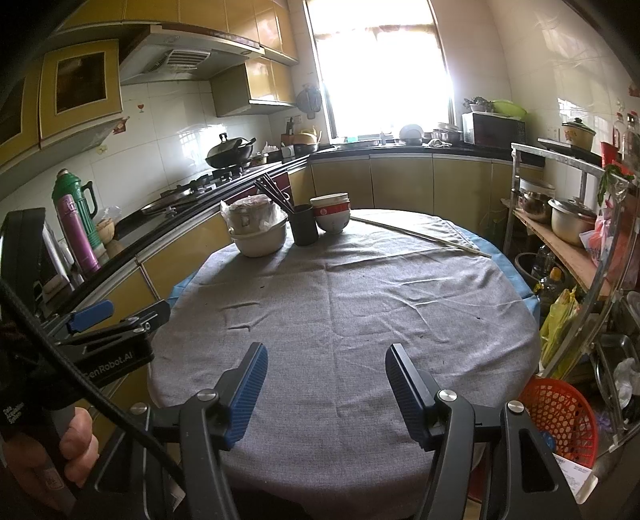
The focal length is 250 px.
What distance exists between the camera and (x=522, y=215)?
2.481ft

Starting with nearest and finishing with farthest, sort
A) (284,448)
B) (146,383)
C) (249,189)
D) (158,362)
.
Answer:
(284,448) → (158,362) → (146,383) → (249,189)

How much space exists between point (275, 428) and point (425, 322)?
284mm

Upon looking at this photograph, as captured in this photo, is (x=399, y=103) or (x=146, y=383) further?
(x=399, y=103)

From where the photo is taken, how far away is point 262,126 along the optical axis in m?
1.927

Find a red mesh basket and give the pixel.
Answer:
(561, 416)

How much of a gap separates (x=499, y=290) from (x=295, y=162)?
4.595 ft

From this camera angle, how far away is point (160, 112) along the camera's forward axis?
3.084ft

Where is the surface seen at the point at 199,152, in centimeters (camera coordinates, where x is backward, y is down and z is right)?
(-132.3, -86.4, -82.8)

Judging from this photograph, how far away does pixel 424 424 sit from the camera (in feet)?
0.237

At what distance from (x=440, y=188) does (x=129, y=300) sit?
1744 millimetres

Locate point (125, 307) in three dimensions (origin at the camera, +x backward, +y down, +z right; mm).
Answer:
(-524, 74, -561)

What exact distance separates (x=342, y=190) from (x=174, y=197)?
1230 millimetres

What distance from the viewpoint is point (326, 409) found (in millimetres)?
286

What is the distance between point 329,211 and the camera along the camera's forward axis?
673 mm

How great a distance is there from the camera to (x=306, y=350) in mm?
377

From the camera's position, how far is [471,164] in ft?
4.135

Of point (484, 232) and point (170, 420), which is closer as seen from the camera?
point (170, 420)
